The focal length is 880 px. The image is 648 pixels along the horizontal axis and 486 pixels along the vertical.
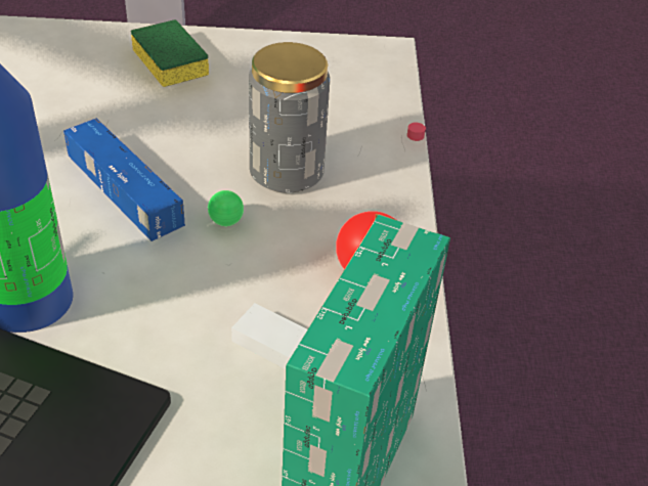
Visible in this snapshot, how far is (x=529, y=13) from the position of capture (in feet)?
9.297

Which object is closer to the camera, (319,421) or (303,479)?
(319,421)

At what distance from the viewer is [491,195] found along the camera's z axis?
215.9 cm

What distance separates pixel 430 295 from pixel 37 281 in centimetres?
38.4

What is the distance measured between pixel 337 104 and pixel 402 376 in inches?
23.01

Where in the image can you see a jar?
(288,116)

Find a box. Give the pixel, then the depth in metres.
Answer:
(125, 179), 0.971 metres

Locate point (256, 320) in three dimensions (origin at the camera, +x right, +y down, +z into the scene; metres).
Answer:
(-0.066, 0.076, 0.856)

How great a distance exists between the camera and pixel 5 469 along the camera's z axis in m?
0.732

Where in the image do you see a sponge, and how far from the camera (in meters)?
(170, 52), 1.177 meters

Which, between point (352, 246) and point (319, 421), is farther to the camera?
point (352, 246)

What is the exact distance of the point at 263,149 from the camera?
0.990 m

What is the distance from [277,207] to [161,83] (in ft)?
0.933

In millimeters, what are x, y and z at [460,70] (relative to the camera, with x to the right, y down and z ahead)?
(395, -501, 2568)

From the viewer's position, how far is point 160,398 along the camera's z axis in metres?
0.793

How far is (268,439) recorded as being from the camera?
78.1 centimetres

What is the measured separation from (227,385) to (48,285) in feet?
0.638

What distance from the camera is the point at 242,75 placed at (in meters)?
1.204

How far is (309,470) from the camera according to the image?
627 mm
